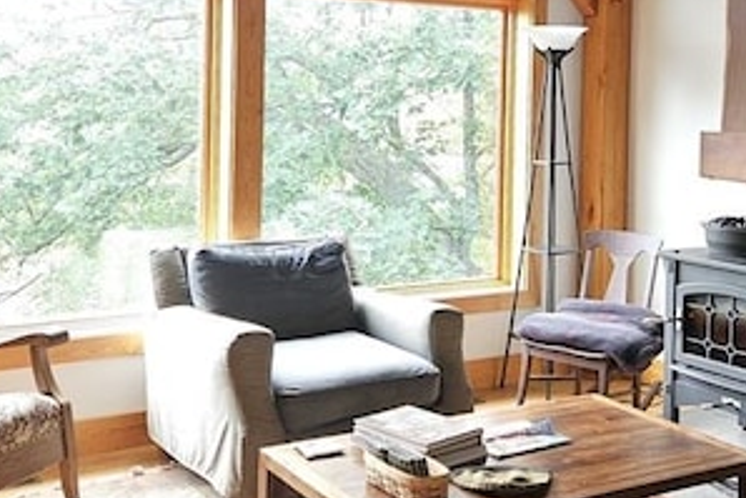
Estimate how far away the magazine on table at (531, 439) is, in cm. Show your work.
Edge pixels: (486, 455), (569, 437)
Actual size ≈ 23.0 cm
Apparent size = √((569 − 486)² + (455 − 437)²) = 85 px
Focal length ≈ 1030 px
Distance = focal length × actual size ÷ apparent size = 1030 × 23.0 ÷ 85 = 278.7 cm
